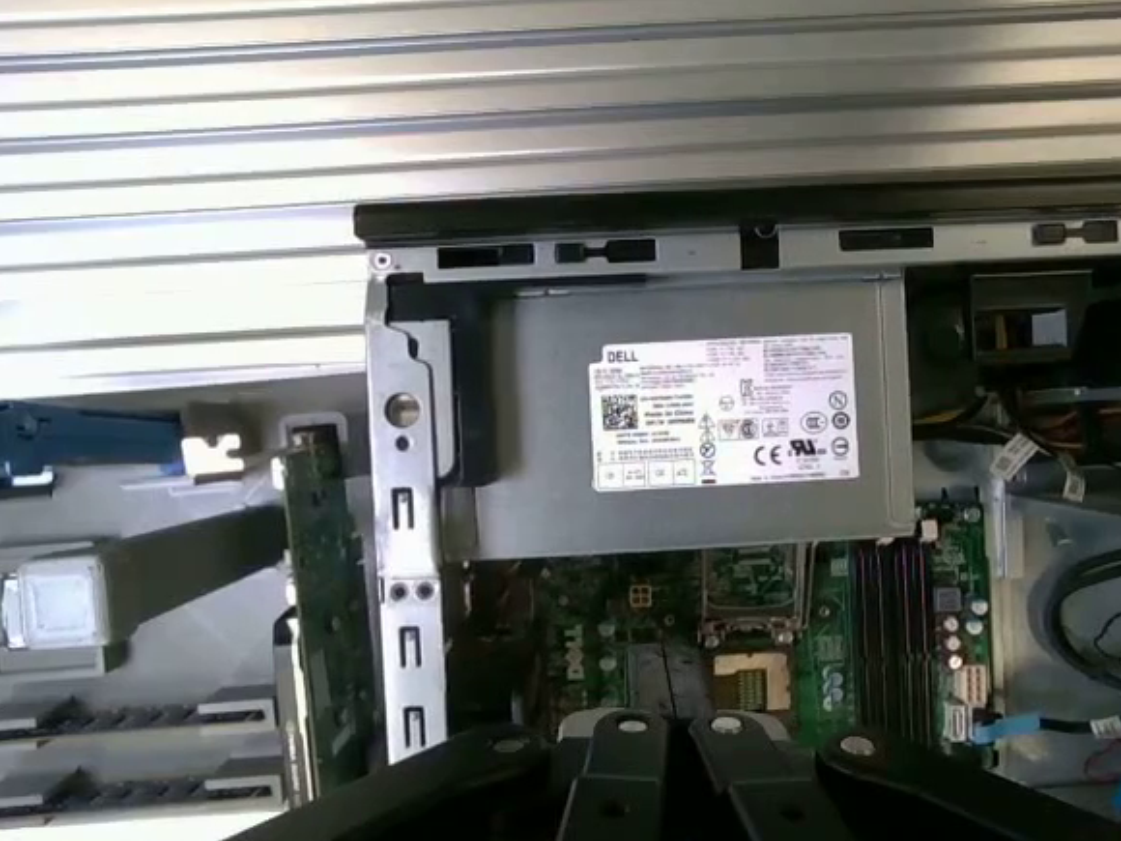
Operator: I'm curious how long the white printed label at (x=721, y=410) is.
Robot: about 0.077 metres
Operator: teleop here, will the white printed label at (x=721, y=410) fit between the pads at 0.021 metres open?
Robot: nope
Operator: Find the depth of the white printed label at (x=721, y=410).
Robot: about 0.223 metres
